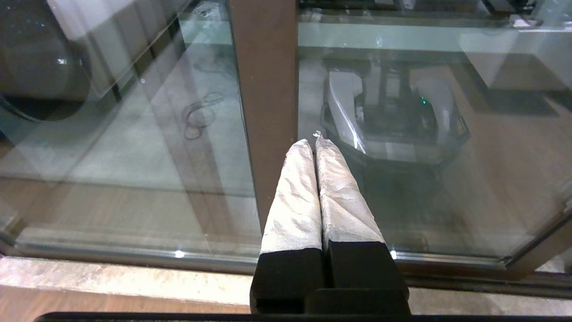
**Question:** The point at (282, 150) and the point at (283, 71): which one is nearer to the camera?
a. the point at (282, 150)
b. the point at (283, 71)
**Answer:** b. the point at (283, 71)

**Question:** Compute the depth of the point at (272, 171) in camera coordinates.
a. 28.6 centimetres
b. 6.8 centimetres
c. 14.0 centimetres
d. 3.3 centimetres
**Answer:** a. 28.6 centimetres

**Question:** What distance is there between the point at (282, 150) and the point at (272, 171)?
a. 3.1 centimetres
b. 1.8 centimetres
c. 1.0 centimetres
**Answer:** a. 3.1 centimetres

